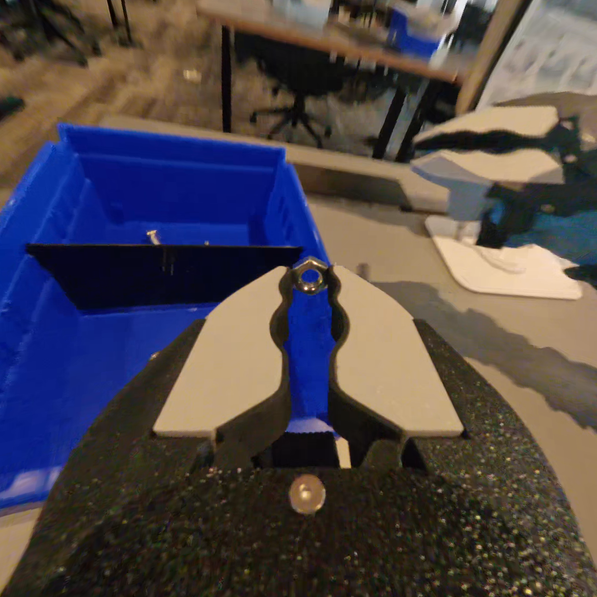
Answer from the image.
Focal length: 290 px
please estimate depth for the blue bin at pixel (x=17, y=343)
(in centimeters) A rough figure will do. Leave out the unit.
19
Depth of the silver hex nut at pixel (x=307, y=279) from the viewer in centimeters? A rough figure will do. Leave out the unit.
15
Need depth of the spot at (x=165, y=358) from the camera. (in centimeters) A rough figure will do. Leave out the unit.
8
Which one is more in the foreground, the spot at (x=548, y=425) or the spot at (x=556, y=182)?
spot at (x=556, y=182)
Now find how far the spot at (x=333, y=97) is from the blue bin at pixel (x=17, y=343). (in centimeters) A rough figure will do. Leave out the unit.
380
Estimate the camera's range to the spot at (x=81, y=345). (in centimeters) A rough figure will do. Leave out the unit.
25
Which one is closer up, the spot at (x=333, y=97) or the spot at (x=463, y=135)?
spot at (x=463, y=135)
